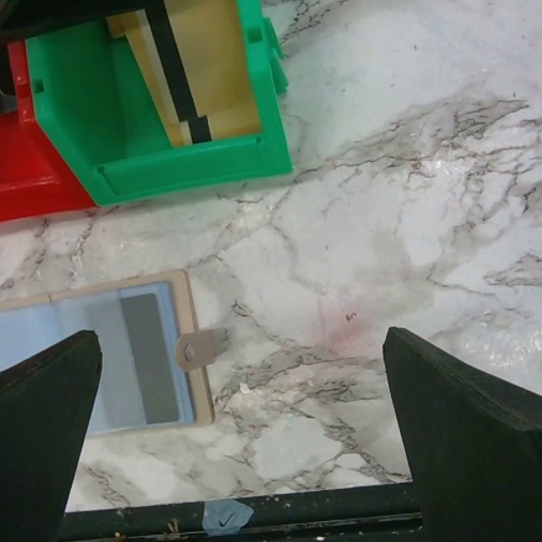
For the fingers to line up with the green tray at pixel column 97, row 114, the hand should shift 8.8 cm to the left.
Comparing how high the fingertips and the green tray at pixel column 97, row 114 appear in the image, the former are lower.
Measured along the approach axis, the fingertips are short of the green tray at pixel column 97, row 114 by 17.6 cm.
